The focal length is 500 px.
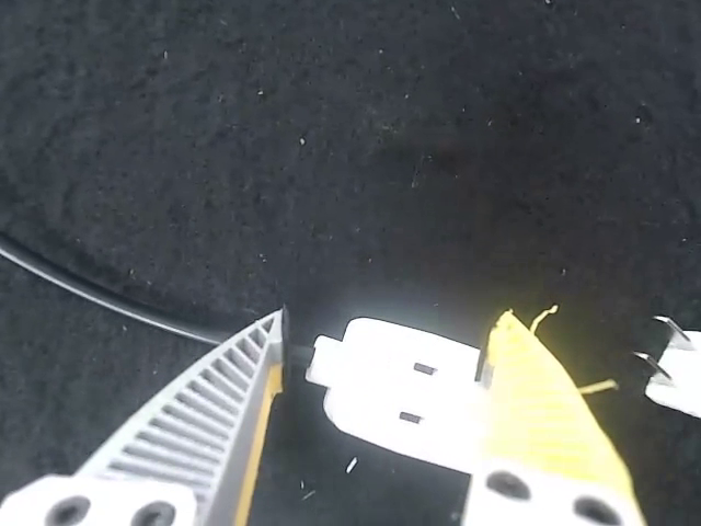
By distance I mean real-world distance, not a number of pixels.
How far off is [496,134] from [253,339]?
101 millimetres

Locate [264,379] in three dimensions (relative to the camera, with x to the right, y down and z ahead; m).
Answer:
(-0.016, 0.028, 0.111)

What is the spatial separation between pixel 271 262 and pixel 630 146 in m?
0.122

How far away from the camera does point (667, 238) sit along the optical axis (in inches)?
6.41

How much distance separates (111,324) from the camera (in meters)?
0.148

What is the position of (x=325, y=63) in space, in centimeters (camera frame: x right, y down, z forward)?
(-0.4, -6.0, 15.6)

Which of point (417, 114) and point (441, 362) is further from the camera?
point (417, 114)

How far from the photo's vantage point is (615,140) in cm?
16.3

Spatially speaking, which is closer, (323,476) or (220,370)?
(220,370)

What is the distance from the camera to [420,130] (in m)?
0.157

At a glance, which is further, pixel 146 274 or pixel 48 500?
pixel 146 274

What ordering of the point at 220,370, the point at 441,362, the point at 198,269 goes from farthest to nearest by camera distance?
the point at 198,269 → the point at 441,362 → the point at 220,370

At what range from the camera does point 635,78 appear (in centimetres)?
16.5

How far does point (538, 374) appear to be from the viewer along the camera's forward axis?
10.5 cm

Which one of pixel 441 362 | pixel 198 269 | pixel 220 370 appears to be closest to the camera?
pixel 220 370

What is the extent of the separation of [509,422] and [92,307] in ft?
0.391

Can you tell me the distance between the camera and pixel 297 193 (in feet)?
0.504

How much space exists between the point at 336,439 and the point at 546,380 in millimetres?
72

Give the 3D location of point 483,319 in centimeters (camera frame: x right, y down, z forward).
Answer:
(4.6, 2.0, 15.6)

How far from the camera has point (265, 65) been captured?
6.09 inches

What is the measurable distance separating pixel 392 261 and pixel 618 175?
7.9 centimetres

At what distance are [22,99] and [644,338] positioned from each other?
8.10 inches

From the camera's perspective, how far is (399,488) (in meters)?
0.153
